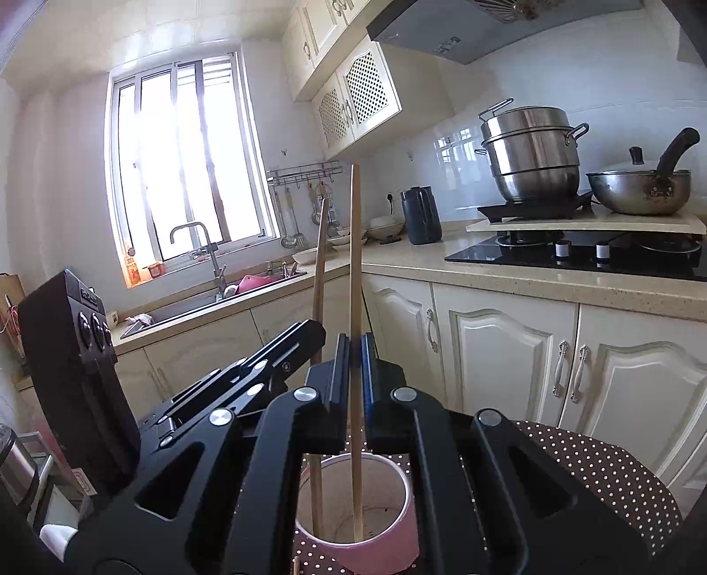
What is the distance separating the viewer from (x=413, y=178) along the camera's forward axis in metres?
1.397

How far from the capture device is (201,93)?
1.184 metres

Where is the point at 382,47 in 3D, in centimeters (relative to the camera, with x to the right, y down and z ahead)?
(10.9, -89.4, 79.9)

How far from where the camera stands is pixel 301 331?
0.144 m

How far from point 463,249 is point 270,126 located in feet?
4.098

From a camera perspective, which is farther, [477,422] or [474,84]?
[474,84]

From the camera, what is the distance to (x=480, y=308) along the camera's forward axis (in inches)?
22.22

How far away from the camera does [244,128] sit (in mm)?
1345

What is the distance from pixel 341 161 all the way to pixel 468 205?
2.630ft

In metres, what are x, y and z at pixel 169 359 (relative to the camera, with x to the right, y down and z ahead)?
(-0.619, 0.284, 0.723)

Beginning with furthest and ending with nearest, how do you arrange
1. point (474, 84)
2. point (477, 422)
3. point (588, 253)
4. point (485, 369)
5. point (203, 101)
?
point (203, 101) → point (474, 84) → point (485, 369) → point (588, 253) → point (477, 422)

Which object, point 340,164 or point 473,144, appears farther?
point 340,164

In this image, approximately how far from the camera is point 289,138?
1.398m

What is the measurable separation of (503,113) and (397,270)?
1.755 ft

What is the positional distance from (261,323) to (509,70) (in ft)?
4.282

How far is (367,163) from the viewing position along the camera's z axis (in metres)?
1.607

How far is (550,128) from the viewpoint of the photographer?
44.7cm

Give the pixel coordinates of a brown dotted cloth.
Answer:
[597, 469]

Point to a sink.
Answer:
(212, 301)
